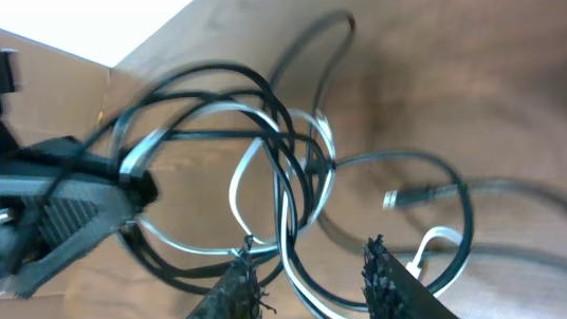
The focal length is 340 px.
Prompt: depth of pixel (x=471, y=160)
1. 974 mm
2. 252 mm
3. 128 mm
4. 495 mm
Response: 2

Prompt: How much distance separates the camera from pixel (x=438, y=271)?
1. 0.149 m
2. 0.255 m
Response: 2

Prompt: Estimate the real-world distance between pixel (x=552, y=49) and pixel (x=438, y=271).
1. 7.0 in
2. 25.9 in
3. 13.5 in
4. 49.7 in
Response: 1

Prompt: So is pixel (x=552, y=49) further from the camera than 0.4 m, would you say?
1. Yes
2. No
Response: 2

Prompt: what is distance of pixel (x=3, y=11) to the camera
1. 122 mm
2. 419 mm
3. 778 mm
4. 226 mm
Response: 3

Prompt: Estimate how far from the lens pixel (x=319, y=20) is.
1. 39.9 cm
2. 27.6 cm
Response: 1

